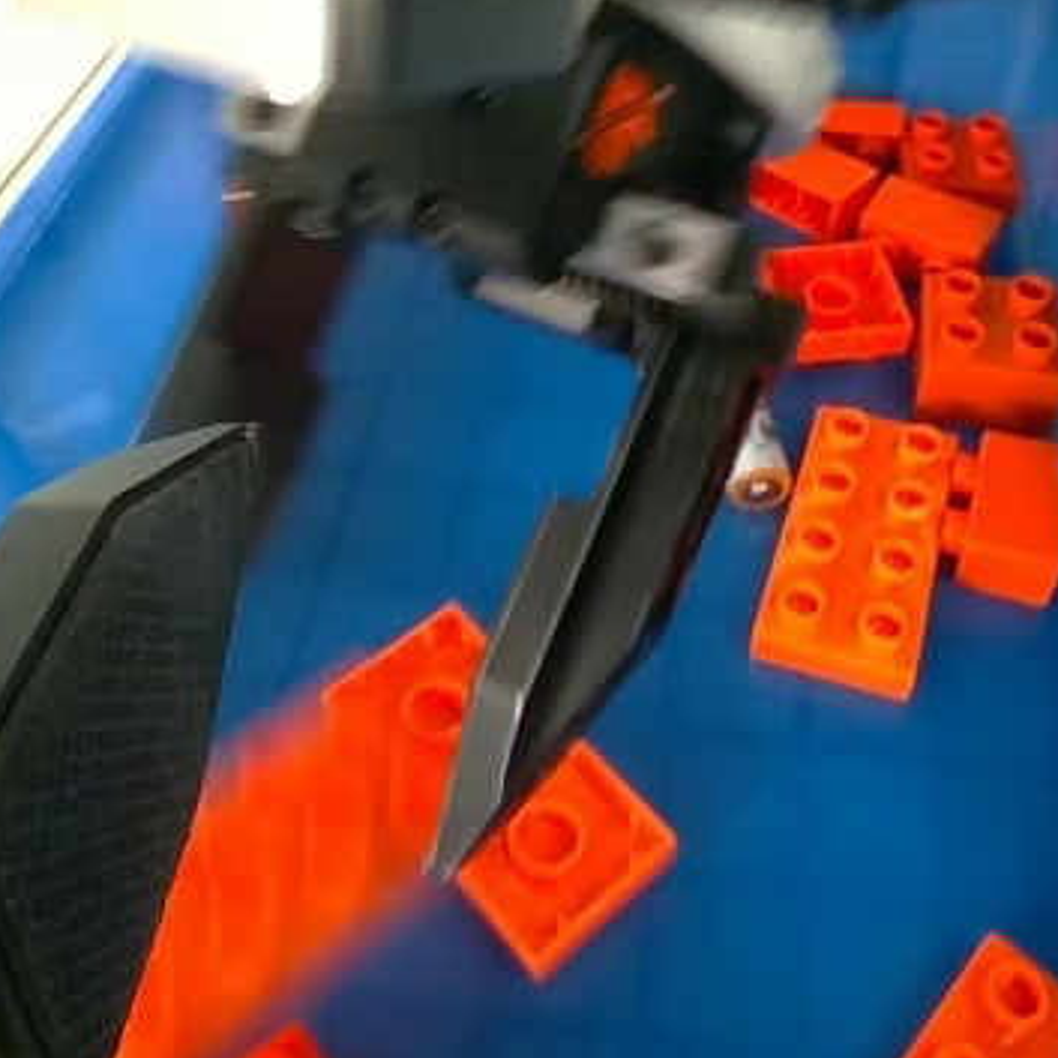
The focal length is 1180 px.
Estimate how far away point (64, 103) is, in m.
0.361
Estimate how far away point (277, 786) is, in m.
0.196
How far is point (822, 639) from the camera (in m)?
0.211
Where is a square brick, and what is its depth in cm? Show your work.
Pixel: (567, 855)
Edges: (499, 930), (637, 792)
Span in the image = √((637 − 499)² + (930 − 792)²) = 195 px
Actual span ≈ 3.0 cm
Depth = focal length × actual span ÷ span in the image = 1180 × 3.0 ÷ 195 = 18.2 cm
